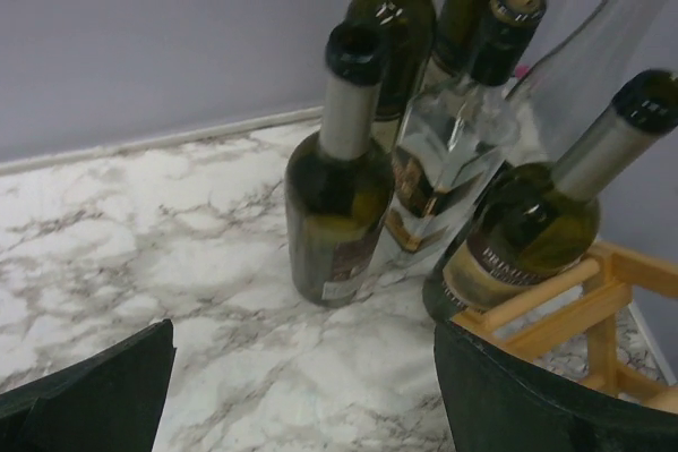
To get the black cap at (646, 101) over to the dark green wine bottle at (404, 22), would it have to move closer to the camera or farther from the camera?
A) farther
B) closer
A)
Using the black cap at (646, 101) as the anchor, which vertical direction in the image is the dark green wine bottle? Choose up or down.
A) down
B) up
B)
Going sideways, which direction moves the gripper toward the black cap at (646, 101): right or left?
A) left
B) right
B)
From the camera's view, to reach the black cap at (646, 101), which way must the dark green wine bottle travel horizontally?
A) right
B) left
A)
